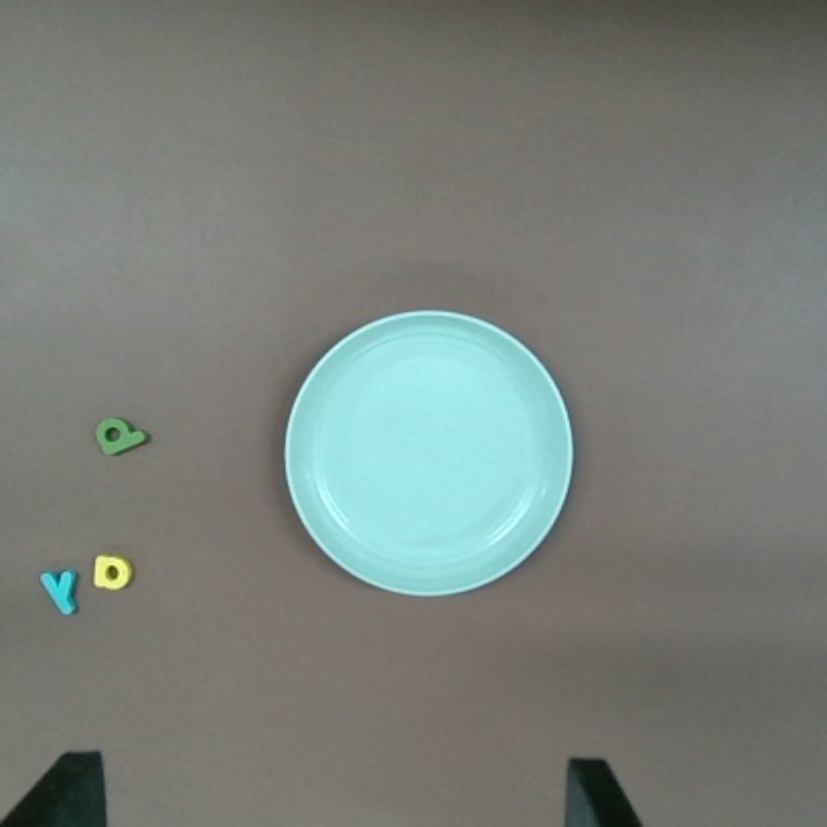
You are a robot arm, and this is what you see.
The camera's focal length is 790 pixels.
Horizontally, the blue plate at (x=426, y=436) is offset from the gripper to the right.
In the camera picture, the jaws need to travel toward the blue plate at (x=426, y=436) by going up.
